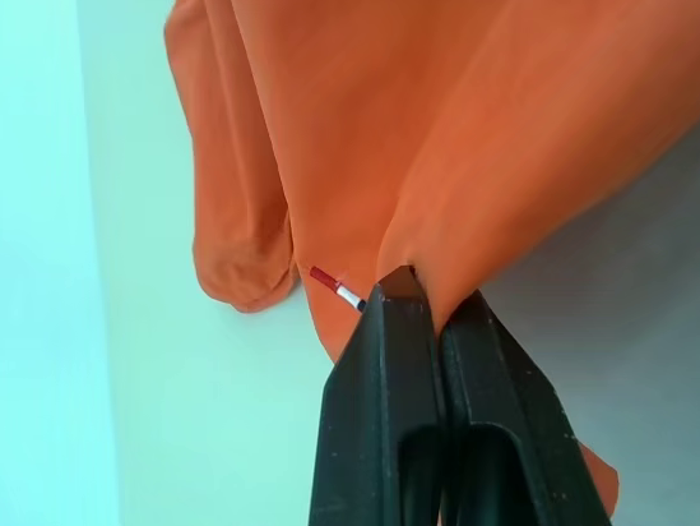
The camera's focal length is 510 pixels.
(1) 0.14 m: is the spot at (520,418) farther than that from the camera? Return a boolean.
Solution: false
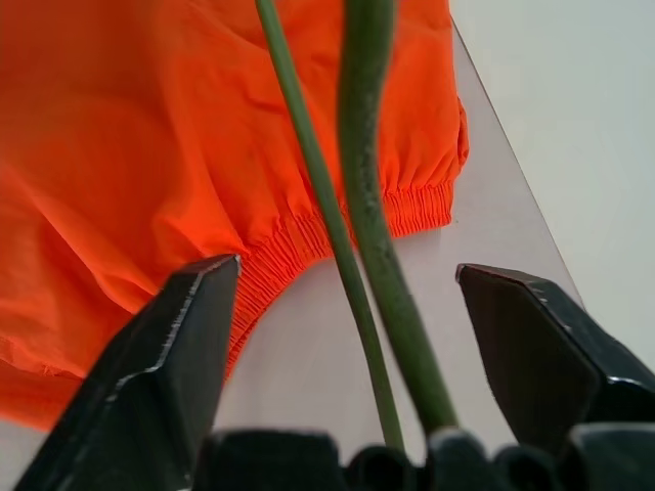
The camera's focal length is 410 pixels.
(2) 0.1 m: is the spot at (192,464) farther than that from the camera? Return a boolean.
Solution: false
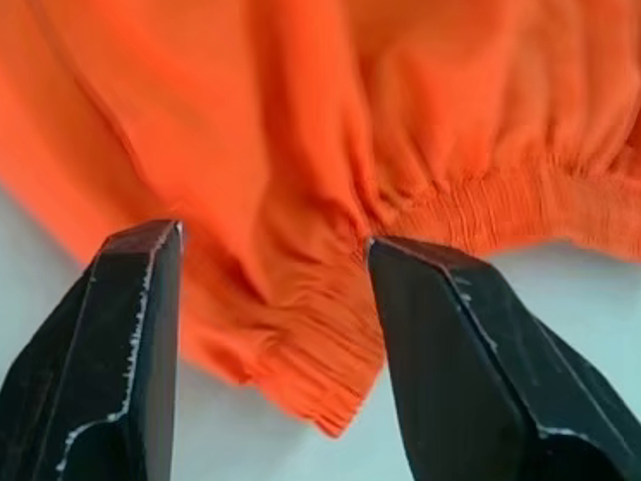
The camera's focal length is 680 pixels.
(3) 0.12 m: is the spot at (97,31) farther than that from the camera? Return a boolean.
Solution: true
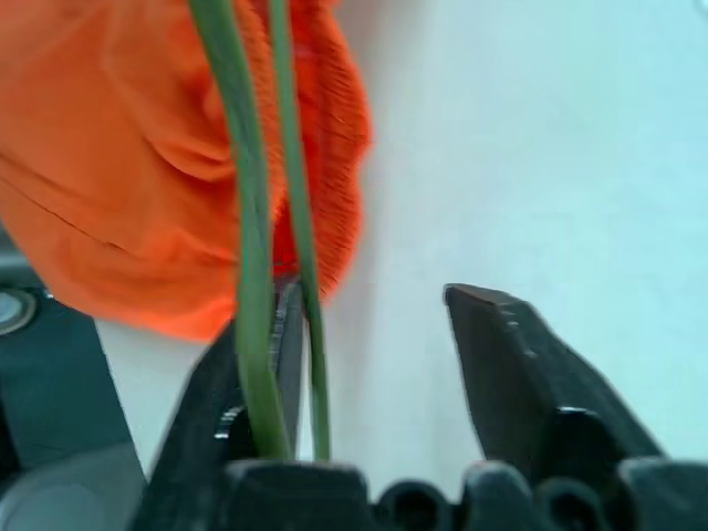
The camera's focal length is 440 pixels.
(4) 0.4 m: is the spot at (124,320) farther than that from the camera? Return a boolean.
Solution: false
